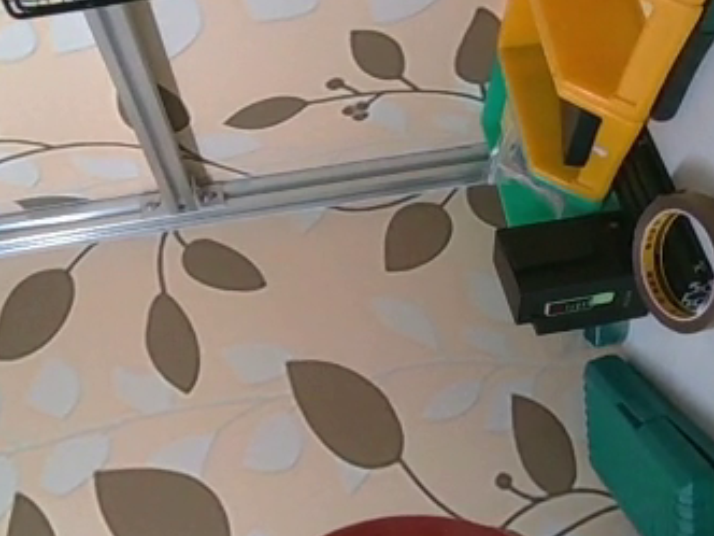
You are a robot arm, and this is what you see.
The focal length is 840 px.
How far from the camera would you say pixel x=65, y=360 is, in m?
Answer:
0.864 m
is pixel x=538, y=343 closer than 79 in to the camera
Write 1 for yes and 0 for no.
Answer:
1
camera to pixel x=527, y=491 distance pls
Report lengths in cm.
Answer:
80.7 cm
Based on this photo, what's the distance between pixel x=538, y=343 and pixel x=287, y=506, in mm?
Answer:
308 mm
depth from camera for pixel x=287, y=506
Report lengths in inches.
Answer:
31.7 in
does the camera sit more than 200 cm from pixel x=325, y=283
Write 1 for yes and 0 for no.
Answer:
0
